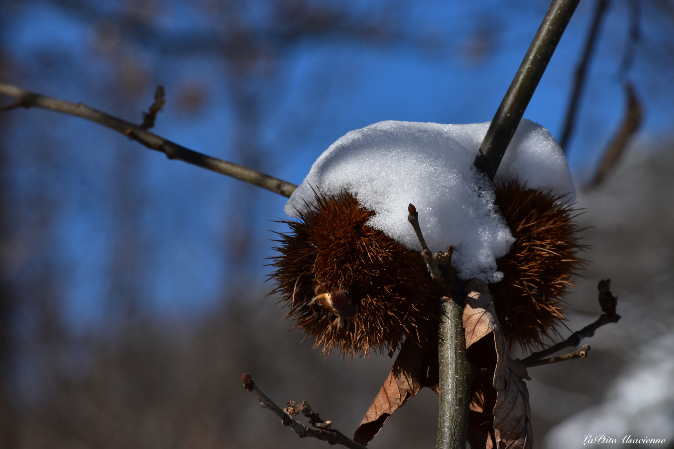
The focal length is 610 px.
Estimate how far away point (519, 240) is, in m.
0.19
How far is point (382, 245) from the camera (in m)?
0.18
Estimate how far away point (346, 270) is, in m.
0.18
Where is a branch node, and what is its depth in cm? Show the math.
Position in the image: (154, 108)
Endpoints: (144, 129), (163, 87)
Apparent span = sqrt((163 - 144)**2 + (129 - 87)**2) = 46 px
True span ~ 2.0 cm
Depth = focal length * true span / apparent span = 610 * 2.0 / 46 = 26.5 cm
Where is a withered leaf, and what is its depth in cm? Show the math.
Position in the image: (400, 386)
Endpoints: (357, 441), (437, 339)
Apparent span = sqrt((437 - 357)**2 + (441 - 339)**2) = 130 px
True span ~ 4.0 cm
Depth = focal length * true span / apparent span = 610 * 4.0 / 130 = 18.8 cm
